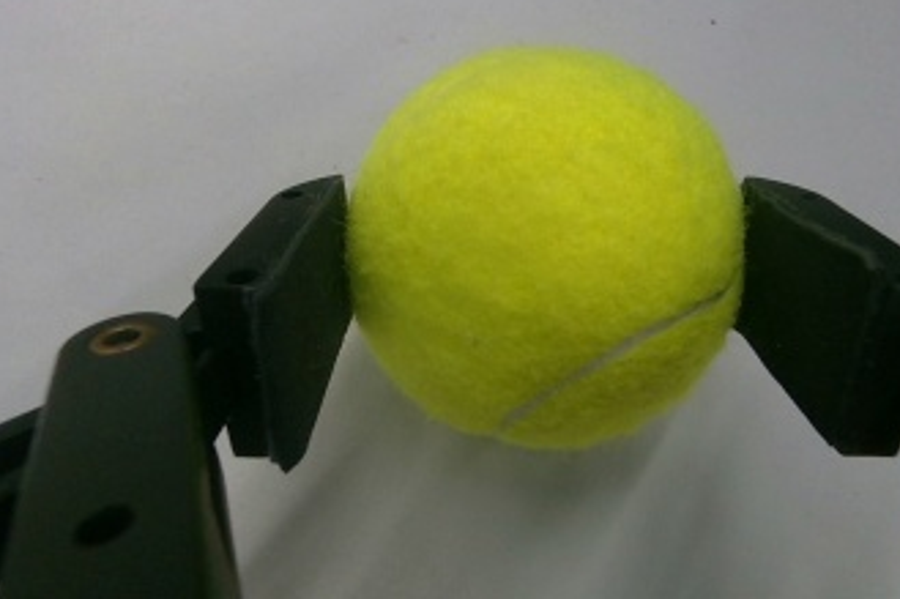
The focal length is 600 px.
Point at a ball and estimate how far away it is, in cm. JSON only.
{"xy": [545, 236], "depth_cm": 8.0}
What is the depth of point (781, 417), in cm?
13.6
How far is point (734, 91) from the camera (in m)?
0.187
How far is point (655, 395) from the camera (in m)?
0.089
